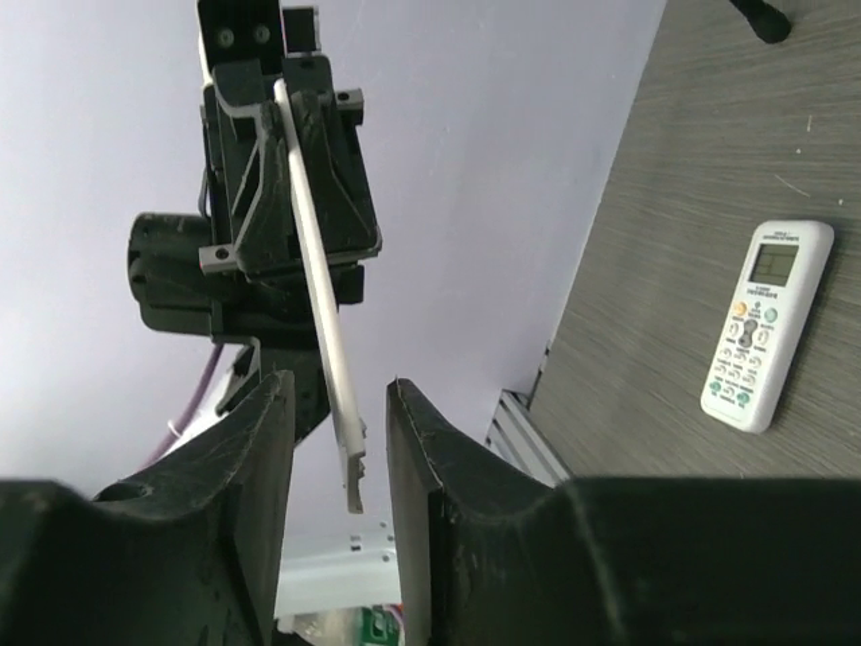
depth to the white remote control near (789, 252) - 35cm.
